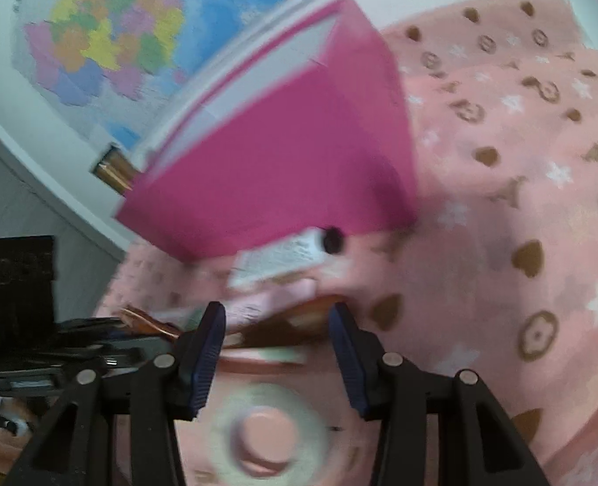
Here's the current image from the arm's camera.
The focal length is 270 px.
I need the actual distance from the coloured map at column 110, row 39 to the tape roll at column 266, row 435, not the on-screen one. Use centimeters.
61.9 cm.
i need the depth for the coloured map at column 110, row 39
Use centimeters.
30.2 cm.
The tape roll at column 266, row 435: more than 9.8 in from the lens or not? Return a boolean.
False
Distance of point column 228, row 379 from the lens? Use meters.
0.157 m.
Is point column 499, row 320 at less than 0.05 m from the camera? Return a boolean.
False
